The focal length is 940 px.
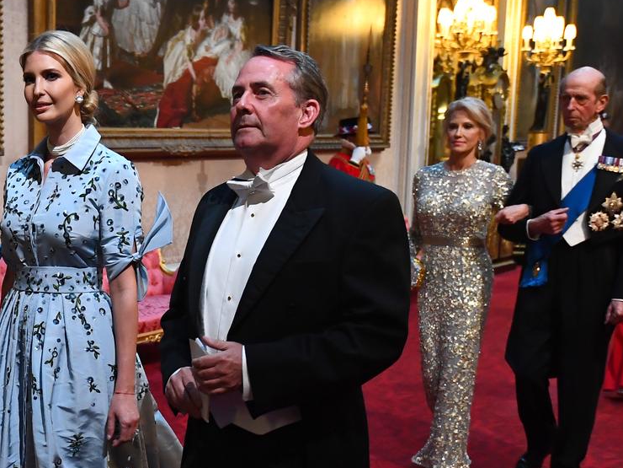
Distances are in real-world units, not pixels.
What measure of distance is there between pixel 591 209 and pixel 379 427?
2075 millimetres

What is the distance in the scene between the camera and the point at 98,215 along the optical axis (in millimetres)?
2726

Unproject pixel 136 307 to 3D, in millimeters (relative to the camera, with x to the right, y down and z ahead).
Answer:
(-505, 212, 2687)

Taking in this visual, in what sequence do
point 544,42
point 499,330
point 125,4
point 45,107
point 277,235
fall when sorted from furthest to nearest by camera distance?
point 544,42
point 499,330
point 125,4
point 45,107
point 277,235

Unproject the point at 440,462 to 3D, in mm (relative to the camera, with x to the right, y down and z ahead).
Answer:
(646, 1147, 4782)

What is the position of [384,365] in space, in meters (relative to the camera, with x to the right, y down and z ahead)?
(0.16, 0.30, 2.13)

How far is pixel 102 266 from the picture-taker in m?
2.79

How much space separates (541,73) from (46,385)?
11310mm

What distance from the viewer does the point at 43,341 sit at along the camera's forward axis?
2.70 metres

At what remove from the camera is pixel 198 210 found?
8.21 feet

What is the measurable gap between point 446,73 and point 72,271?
30.8 feet

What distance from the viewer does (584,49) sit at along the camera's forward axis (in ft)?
47.9

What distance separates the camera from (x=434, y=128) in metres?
11.5

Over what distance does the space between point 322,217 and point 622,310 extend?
8.04 ft

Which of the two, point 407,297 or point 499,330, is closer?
point 407,297

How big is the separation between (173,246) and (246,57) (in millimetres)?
1810

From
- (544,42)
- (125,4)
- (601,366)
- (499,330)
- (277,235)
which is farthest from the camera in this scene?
(544,42)

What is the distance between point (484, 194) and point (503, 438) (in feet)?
5.76

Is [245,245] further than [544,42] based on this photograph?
No

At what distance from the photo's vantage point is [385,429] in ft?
18.7

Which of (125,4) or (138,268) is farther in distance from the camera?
(125,4)

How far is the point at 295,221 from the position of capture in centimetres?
215

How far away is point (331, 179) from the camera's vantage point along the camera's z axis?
7.33 feet
